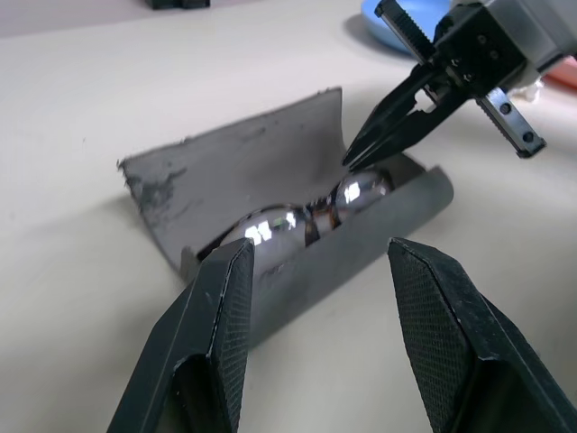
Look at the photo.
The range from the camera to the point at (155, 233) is 186 mm.
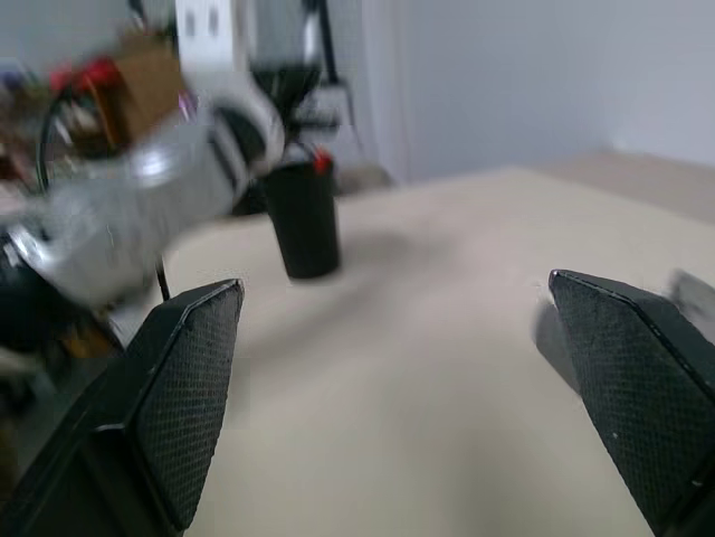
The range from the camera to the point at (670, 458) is 63 mm.
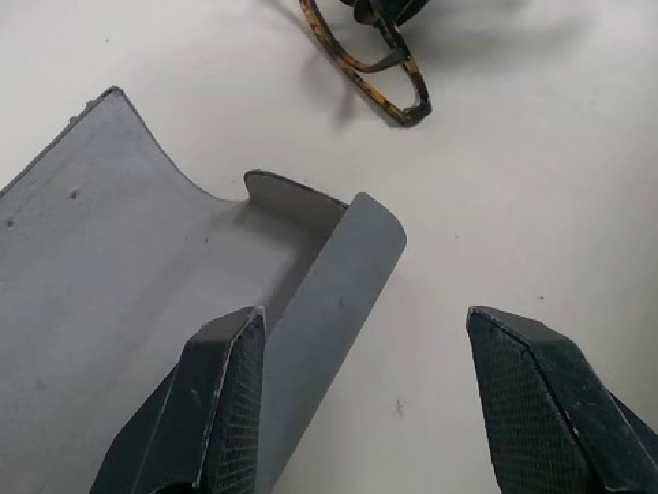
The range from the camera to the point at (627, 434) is 64 mm.
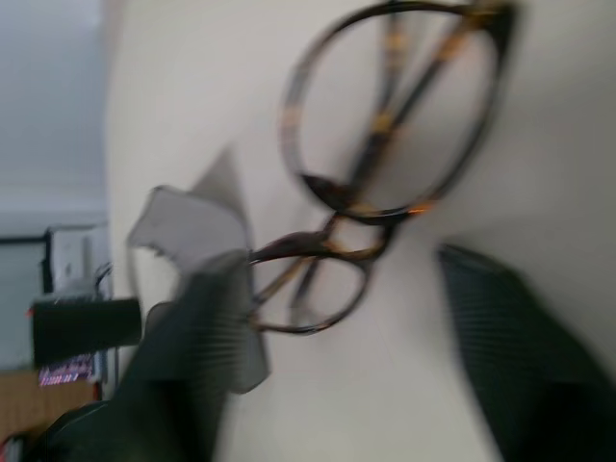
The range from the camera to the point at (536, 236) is 74 mm.
